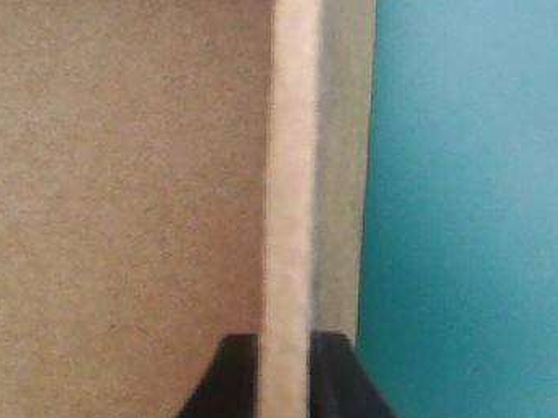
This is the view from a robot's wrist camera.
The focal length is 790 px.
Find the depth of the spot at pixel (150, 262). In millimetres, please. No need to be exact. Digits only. 197
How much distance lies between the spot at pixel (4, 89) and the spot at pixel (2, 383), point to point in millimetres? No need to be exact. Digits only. 75
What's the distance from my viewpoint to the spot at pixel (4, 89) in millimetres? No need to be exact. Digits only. 202
